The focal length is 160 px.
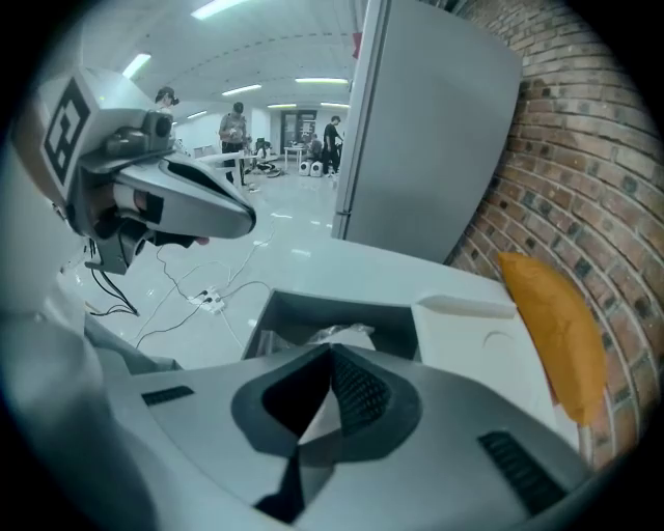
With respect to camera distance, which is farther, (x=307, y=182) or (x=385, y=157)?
(x=307, y=182)

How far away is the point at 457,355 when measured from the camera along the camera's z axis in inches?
3.71

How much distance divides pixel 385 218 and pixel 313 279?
1.490 ft

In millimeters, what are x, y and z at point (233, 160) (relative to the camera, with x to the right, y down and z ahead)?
(-1470, -1572, 1836)

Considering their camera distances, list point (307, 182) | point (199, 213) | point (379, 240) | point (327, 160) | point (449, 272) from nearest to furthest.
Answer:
point (199, 213) < point (449, 272) < point (379, 240) < point (307, 182) < point (327, 160)

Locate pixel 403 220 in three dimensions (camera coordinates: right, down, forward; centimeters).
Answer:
(27.5, -17.6, 56.6)

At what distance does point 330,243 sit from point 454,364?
0.27 m

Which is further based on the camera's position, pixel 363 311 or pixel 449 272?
pixel 449 272

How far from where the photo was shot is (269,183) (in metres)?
3.26

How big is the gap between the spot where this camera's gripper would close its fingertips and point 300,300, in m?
0.05

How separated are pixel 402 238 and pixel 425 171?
27.4 cm

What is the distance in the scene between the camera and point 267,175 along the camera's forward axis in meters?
3.68

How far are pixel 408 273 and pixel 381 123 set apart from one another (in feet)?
1.49

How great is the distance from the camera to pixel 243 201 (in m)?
0.12

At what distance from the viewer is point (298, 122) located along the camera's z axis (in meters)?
3.73

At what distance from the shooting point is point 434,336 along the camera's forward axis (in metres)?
0.10

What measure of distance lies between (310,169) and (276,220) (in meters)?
2.93

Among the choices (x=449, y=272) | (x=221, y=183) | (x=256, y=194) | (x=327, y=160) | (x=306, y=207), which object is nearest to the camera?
(x=221, y=183)

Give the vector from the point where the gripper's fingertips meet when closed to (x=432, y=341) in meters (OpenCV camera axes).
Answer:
(0.084, 0.006, -0.004)

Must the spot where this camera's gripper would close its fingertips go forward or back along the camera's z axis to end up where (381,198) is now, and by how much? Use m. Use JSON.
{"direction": "forward", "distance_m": 0.419}

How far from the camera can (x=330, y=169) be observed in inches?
163.03

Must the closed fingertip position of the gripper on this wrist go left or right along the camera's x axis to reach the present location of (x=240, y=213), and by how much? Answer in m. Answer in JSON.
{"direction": "left", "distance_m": 0.064}

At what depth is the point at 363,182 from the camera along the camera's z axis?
1.632ft

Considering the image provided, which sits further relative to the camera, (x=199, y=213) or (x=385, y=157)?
(x=385, y=157)

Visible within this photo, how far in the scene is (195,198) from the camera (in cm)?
7.8

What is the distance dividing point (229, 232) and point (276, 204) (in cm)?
266.6

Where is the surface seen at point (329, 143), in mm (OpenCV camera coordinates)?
(-83, -3210, 3492)
